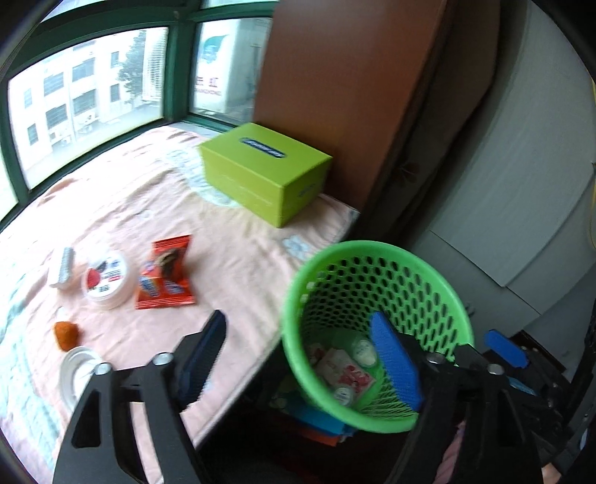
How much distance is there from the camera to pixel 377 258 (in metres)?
0.350

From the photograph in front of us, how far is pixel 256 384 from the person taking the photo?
240 mm

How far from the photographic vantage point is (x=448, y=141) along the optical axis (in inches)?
20.04

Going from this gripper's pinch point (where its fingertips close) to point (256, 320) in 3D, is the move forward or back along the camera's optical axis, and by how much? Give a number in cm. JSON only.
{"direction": "forward", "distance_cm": 14.0}

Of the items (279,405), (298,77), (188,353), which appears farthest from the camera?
(279,405)

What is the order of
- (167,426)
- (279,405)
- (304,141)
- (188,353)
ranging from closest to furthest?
(167,426) → (188,353) → (279,405) → (304,141)

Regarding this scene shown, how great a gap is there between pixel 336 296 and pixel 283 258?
0.126 m

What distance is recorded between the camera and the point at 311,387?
187 mm

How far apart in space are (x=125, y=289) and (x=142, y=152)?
46.2 centimetres

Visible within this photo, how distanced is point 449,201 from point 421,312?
37.8cm

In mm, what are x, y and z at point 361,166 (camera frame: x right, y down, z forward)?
(122, -163, 400)

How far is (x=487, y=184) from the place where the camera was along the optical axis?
0.434m

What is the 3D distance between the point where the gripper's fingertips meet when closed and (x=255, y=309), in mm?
162

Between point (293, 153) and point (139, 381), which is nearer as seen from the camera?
point (139, 381)

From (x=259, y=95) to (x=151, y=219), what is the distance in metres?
0.331

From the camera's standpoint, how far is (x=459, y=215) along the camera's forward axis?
0.533 m

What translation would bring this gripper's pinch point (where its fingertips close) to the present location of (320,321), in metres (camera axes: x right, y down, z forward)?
(0.045, 0.099, 0.302)

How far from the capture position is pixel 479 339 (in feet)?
2.409

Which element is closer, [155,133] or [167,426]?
[167,426]

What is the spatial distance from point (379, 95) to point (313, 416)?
59.1 centimetres

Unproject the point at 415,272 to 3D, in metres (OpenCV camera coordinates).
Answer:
(0.193, 0.032, 0.340)

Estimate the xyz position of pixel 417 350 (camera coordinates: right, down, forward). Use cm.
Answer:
(4.9, 4.0, 7.8)

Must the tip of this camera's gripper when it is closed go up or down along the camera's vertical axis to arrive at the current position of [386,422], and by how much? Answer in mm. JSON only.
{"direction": "down", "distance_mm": 129}

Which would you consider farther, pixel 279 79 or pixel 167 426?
pixel 279 79

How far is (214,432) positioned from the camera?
17.9 cm

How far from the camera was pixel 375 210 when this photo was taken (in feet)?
2.587

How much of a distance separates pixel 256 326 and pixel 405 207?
67.7 cm
